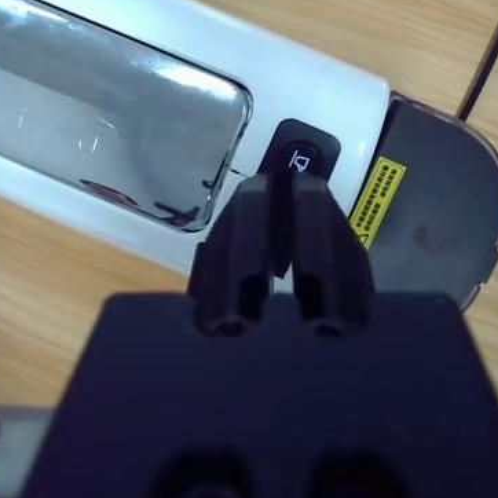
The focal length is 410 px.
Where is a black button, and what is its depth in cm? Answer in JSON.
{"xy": [301, 147], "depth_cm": 12.2}
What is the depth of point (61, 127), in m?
0.13
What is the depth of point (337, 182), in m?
0.12
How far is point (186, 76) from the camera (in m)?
0.12
